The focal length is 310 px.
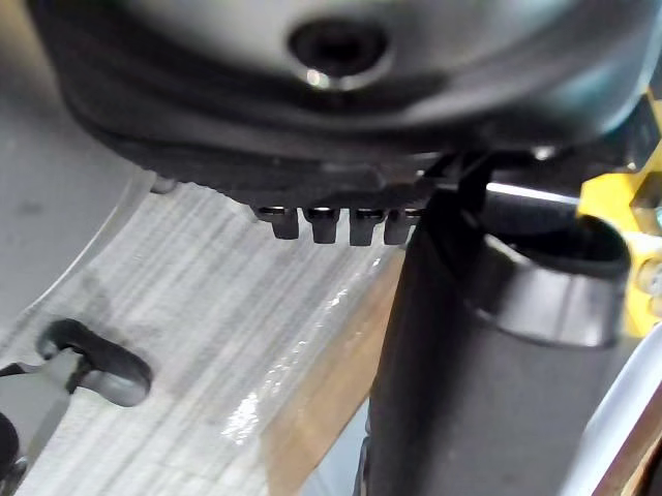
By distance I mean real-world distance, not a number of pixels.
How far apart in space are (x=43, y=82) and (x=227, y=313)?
1.769 ft

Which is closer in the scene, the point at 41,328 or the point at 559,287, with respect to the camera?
the point at 559,287

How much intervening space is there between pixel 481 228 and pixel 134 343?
0.678 metres

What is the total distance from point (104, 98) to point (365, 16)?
40 mm

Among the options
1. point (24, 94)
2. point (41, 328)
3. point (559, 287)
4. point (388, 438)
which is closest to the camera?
point (559, 287)

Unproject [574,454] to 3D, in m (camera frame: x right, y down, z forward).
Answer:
(0.039, 0.032, 0.053)

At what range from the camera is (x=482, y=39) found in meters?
0.038

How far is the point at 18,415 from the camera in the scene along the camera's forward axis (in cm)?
33.1

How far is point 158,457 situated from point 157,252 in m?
0.430

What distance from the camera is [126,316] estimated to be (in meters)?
0.554

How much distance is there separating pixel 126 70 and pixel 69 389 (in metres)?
0.563

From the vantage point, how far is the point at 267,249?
0.616 metres

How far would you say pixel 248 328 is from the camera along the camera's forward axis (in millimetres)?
643

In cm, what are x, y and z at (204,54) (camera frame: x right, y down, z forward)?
(-1.9, -2.8, 4.1)

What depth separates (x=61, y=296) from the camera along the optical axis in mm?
509

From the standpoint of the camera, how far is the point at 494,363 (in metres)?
0.048

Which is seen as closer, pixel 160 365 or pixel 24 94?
pixel 24 94

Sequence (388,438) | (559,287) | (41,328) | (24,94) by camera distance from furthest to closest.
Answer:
(41,328)
(24,94)
(388,438)
(559,287)

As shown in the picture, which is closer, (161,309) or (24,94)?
(24,94)

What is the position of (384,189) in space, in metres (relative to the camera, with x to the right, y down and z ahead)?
(0.008, -0.017, 0.067)

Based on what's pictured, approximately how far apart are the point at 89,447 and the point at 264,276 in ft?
1.499

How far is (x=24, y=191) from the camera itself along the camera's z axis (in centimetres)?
13.6

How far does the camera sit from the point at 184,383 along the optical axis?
24.39 inches
